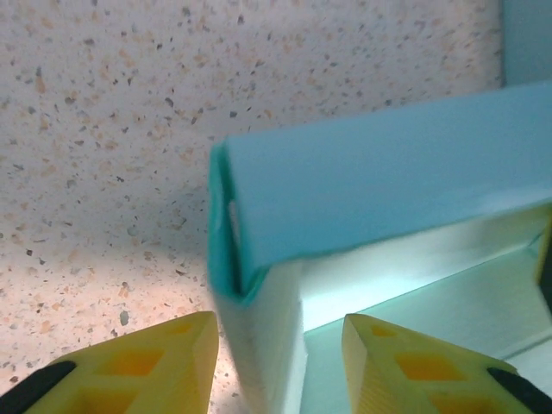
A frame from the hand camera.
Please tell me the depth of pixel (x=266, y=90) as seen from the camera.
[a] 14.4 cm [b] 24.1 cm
[a]
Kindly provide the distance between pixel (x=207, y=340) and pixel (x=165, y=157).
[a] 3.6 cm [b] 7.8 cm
[b]
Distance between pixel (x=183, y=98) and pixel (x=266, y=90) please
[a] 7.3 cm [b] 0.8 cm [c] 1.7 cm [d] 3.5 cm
[d]
